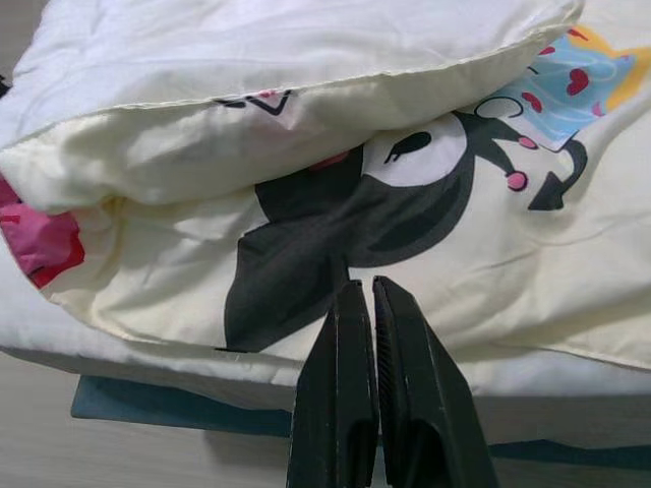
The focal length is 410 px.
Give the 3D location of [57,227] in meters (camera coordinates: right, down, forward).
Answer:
(-0.136, -0.006, 0.211)

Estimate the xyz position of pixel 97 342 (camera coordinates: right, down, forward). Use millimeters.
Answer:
(-134, 62, 245)

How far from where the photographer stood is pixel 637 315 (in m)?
0.186

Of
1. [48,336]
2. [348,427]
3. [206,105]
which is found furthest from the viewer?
[48,336]

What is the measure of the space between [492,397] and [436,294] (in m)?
0.064

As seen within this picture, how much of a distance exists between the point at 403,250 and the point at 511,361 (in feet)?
0.244

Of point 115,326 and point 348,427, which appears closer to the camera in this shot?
point 348,427

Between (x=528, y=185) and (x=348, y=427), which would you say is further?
(x=528, y=185)

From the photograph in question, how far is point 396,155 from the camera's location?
0.709ft

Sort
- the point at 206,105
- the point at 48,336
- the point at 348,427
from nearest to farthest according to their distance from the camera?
the point at 348,427
the point at 206,105
the point at 48,336

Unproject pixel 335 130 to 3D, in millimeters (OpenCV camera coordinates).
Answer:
(6, -53, 203)

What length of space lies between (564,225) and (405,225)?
7.4cm

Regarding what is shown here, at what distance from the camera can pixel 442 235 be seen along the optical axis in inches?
7.89

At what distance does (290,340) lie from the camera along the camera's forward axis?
20.9 centimetres

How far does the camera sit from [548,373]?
198mm

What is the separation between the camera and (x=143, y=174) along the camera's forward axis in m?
0.195

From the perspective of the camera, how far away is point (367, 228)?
0.212 metres

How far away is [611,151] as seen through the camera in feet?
0.650

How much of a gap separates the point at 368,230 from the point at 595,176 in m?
0.111

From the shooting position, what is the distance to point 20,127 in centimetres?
20.0

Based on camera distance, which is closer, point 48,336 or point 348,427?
point 348,427

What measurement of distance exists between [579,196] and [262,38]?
17.7 cm

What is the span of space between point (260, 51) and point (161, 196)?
0.089 meters
